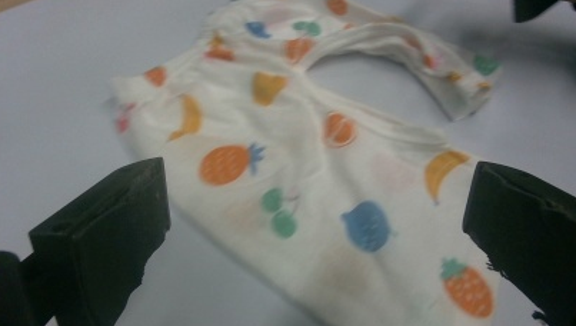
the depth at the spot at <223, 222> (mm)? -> Around 175 millimetres
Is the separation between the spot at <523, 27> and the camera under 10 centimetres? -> No
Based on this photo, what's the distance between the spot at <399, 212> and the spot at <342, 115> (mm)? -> Around 78 millimetres
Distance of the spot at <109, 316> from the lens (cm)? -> Around 6.4 centimetres
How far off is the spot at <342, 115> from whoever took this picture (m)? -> Around 0.223 metres
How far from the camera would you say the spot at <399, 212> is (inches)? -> Around 7.4 inches
